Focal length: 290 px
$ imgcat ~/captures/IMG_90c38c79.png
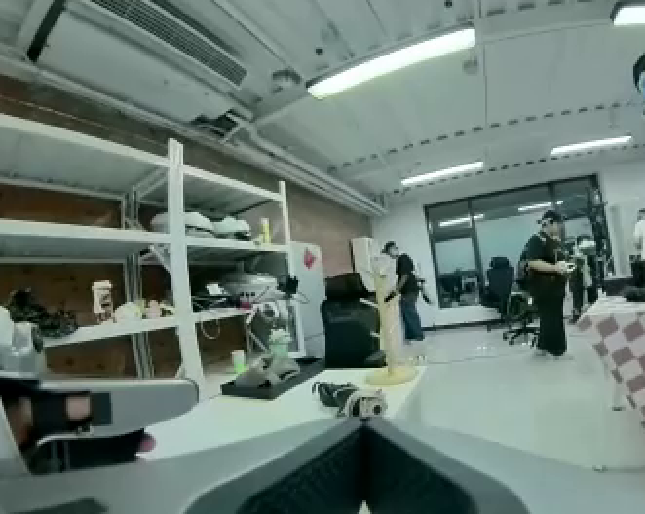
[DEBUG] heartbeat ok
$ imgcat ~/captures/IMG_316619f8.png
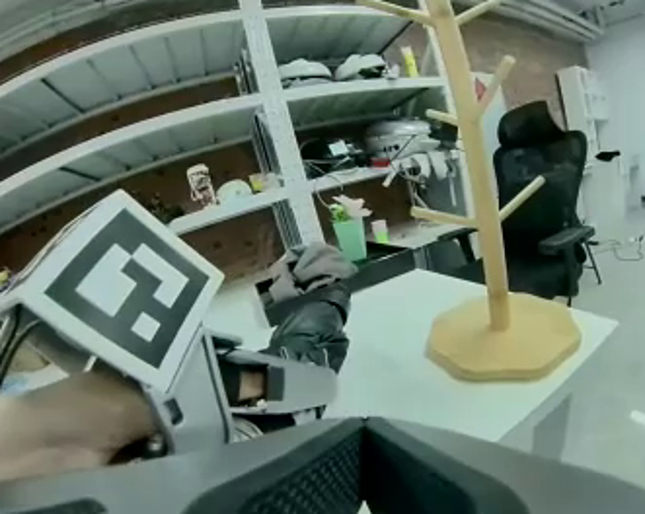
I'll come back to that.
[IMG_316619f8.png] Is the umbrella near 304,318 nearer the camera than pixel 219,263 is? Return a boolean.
True
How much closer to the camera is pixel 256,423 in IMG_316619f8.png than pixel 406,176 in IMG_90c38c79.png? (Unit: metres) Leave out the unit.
4.11
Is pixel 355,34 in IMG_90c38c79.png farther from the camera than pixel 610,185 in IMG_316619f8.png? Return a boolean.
False
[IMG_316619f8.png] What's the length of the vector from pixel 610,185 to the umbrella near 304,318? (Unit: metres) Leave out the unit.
3.92
